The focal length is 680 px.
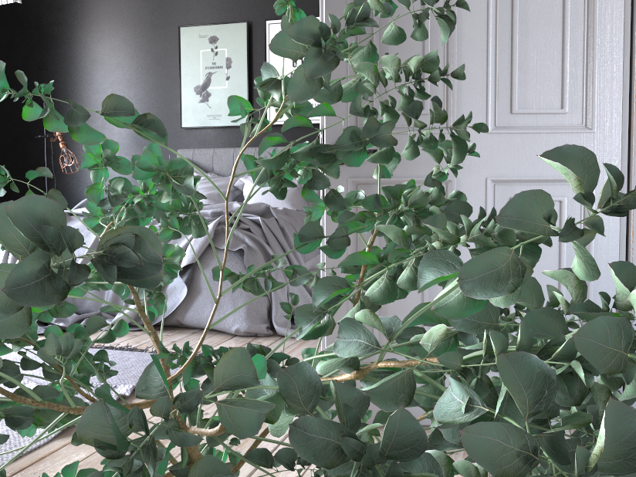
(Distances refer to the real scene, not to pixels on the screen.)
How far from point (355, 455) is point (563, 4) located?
2.40 m

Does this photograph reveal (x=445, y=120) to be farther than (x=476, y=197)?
No

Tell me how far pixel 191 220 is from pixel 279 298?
10.7ft

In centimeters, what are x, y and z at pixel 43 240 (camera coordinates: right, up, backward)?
(-13, 0, -32)

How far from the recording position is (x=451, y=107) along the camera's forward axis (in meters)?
2.41

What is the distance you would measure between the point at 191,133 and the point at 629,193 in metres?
7.26

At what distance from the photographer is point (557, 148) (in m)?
0.33

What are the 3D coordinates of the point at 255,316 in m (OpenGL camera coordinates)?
(-0.37, -0.46, -4.06)

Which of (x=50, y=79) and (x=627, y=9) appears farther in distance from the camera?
(x=50, y=79)

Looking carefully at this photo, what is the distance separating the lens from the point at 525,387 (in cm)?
31

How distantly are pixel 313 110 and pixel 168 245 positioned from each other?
438 mm

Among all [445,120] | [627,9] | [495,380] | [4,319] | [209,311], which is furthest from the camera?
[209,311]

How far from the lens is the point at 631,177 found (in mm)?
2429

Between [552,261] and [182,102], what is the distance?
5555mm

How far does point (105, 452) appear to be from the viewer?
12.3 inches

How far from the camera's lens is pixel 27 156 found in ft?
26.1

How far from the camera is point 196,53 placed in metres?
7.19

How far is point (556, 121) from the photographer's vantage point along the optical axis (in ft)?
7.93

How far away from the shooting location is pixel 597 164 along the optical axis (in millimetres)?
329

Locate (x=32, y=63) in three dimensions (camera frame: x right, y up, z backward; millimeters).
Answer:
(-3266, 1998, -7842)

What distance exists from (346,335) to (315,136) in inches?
260

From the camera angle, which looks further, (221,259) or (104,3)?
(104,3)

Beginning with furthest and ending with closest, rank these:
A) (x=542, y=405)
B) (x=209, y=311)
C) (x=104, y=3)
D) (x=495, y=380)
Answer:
(x=104, y=3), (x=209, y=311), (x=495, y=380), (x=542, y=405)
